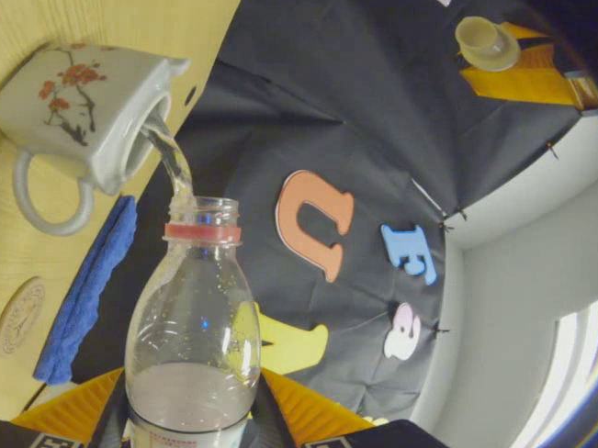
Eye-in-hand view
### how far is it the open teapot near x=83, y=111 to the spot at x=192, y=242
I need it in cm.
The actual distance between the open teapot near x=83, y=111 and the spot at x=192, y=242 is close to 7.0 cm.

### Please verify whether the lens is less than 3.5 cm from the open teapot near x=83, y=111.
No.

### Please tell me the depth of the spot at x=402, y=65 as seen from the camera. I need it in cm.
The camera is separated from the spot at x=402, y=65 by 90.4 cm.

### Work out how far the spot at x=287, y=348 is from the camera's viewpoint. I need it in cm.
The depth at the spot at x=287, y=348 is 75.5 cm.

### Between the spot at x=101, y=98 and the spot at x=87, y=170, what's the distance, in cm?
Taking depth into account, the spot at x=101, y=98 and the spot at x=87, y=170 are 3.2 cm apart.

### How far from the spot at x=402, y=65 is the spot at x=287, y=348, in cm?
The distance separating the spot at x=287, y=348 and the spot at x=402, y=65 is roughly 114.7 cm.

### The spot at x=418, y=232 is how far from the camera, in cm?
Along the camera's viewing axis, the spot at x=418, y=232 is 141.2 cm out.

